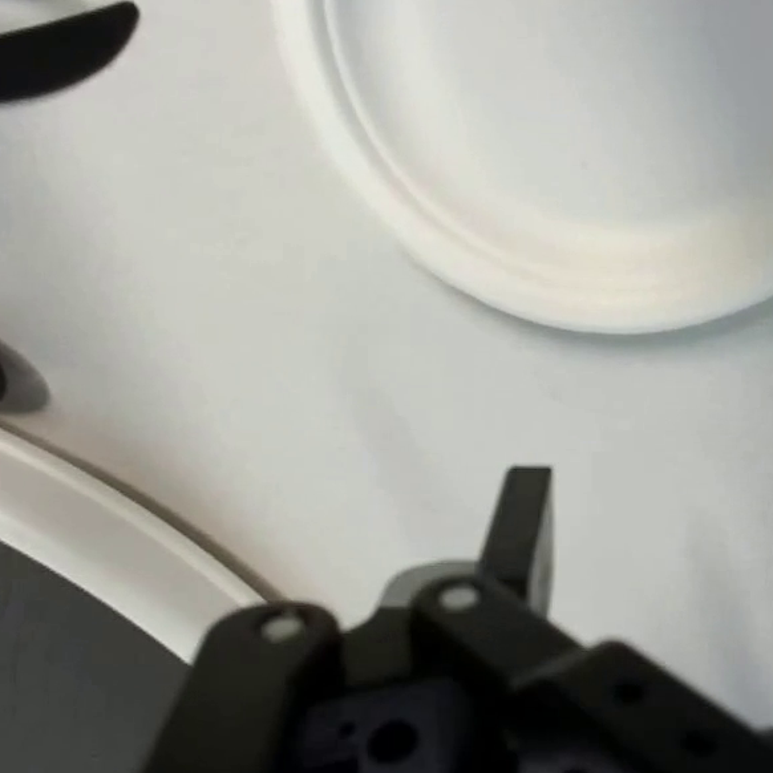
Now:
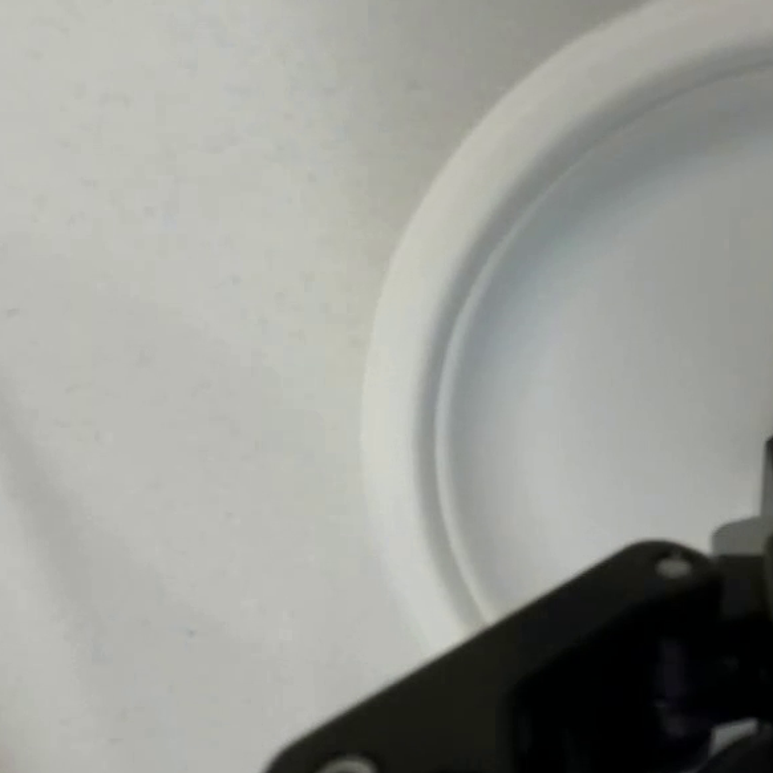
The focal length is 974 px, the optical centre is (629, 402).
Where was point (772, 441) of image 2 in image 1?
moved
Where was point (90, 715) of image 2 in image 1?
[322, 511]
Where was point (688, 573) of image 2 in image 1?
on the gripper
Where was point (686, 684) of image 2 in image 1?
on the gripper
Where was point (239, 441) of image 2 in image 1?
[400, 312]
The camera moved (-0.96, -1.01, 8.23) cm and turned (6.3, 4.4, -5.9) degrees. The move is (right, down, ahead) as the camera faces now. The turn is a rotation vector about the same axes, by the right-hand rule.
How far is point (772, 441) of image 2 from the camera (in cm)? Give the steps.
In image 1: it moved, so can't triangulate
Estimated depth ≈ 16.7 cm
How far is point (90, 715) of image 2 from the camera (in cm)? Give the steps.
In image 1: (322, 511)
Lens distortion: small
Corrected for the turn = (322, 511) rotated by (-6.3, -4.4, 5.9) degrees = (216, 588)
Parallax in y = 588 - 715 = -127 px
Pixels from centre = 588 - 402 = 186 px
Depth = (focal length · move down - pixels from centre · move ahead) / parallax = (974 · (-1.01) - 186 · 8.23) / (-127) = (-983.74 - 1530.78) / (-127) = -2514.52 / (-127) = 19.8 cm
